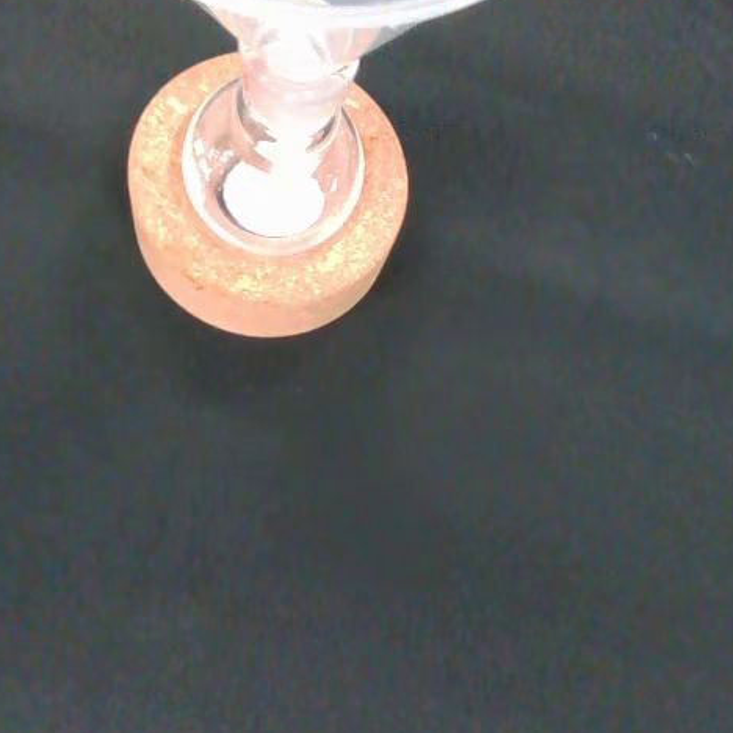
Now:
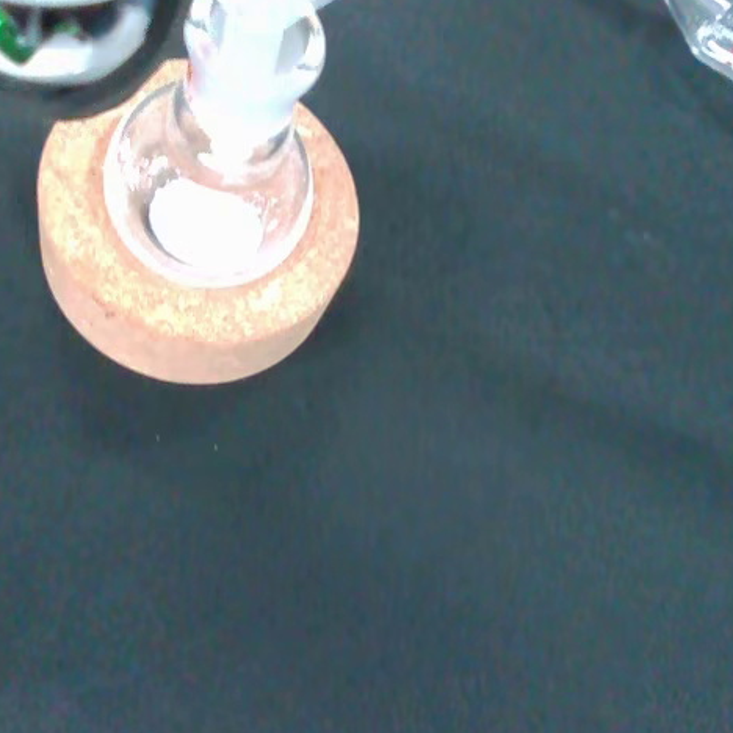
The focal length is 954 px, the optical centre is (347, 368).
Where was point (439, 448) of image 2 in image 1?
[497, 374]
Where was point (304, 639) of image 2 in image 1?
[390, 548]
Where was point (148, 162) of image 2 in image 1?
[218, 152]
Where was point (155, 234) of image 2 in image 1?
[231, 212]
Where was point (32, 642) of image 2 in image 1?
[166, 564]
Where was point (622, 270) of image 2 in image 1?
[663, 190]
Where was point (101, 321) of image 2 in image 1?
[193, 294]
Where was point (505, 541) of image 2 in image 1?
[562, 451]
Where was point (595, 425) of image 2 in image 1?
[643, 340]
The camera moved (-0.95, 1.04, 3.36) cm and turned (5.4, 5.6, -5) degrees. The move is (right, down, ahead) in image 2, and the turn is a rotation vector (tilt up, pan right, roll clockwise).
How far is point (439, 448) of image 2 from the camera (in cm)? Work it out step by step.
Same point in image 1: (497, 374)
Lens distortion: small
With the camera's turn undone = (497, 374) rotated by (-5.4, -5.6, 5) degrees = (398, 473)
Disparity in x = 398 − 439 = -41 px
Pixels from centre = 398 − 347 = 51 px
Depth = (focal length × move right − pixels from centre × move ahead) ÷ disparity = (954 × (-0.95) − 51 × 3.36) ÷ (-41) = (-906.3 − 171.36) ÷ (-41) = -1077.66 ÷ (-41) = 26.3 cm
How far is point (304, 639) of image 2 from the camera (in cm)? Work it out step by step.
Same point in image 1: (390, 548)
Lens distortion: small
With the camera's turn undone = (390, 548) rotated by (-5.4, -5.6, 5) degrees = (276, 642)
Disparity in x = 276 − 304 = -28 px
Pixels from centre = 276 − 347 = -71 px
Depth = (focal length × move right − pixels from centre × move ahead) ÷ disparity = (954 × (-0.95) − (-71) × 3.36) ÷ (-28) = (-906.3 − (-238.56)) ÷ (-28) = -667.74 ÷ (-28) = 23.8 cm
